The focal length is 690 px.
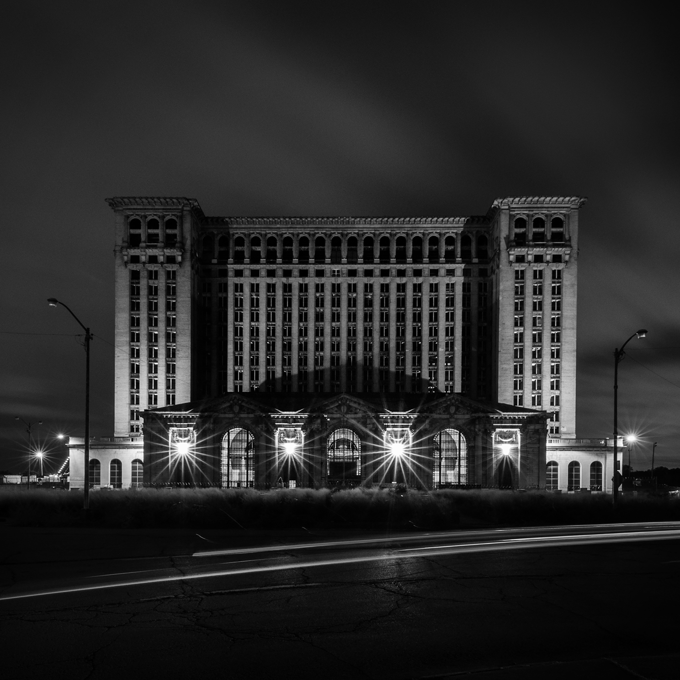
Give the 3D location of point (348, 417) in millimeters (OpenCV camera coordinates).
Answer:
(862, 7894, 70625)

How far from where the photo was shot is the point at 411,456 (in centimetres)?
7050

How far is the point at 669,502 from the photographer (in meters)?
38.4

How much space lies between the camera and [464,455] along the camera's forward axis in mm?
71062

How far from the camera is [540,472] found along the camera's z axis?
71875 millimetres

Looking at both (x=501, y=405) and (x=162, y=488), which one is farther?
(x=501, y=405)

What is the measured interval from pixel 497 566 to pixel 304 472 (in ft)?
178

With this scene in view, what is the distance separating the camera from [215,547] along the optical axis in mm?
21469

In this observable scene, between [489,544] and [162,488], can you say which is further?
[162,488]

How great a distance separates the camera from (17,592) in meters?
14.0

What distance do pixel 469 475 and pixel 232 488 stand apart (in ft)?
86.0

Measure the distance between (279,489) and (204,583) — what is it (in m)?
34.9

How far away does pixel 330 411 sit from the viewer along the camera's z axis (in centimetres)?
7062

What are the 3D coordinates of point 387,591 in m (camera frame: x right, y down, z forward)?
(0.94, 5.00, 13.79)

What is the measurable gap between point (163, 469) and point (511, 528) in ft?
166

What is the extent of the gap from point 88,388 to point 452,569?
25.3 metres

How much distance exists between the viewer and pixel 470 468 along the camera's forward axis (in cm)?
7031

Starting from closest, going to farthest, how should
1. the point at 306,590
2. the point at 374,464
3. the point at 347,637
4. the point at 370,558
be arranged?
the point at 347,637, the point at 306,590, the point at 370,558, the point at 374,464

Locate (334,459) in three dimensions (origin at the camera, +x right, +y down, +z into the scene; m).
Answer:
(-0.54, 12.32, 71.19)

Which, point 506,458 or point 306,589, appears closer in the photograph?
point 306,589

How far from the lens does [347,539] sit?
2412cm

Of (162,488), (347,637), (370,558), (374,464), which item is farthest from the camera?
(374,464)

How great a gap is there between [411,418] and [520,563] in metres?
53.1
